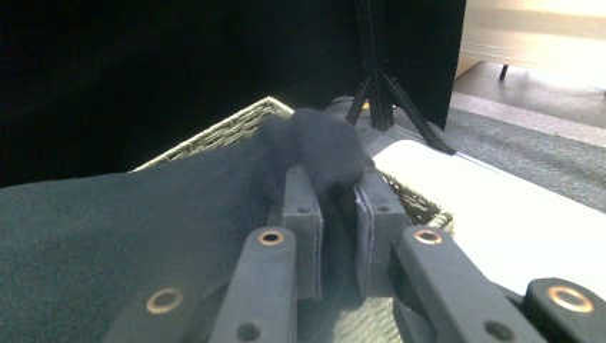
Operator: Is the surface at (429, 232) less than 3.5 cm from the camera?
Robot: no
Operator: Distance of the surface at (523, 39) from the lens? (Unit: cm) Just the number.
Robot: 118.0
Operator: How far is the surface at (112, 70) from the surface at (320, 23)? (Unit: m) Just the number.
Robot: 0.772
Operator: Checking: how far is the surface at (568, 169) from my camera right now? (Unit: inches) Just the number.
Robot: 44.4
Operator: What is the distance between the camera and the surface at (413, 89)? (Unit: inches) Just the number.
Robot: 50.7
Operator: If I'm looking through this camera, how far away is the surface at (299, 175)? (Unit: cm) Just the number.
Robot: 10.6
